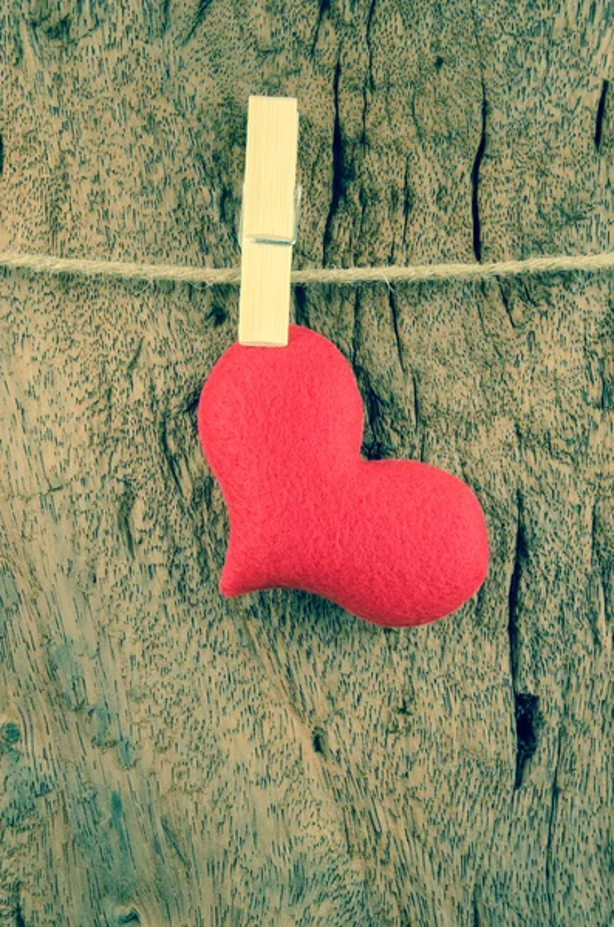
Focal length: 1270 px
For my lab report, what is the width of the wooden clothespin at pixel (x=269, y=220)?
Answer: 1.0 centimeters
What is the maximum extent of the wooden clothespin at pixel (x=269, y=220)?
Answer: 4.5 centimeters
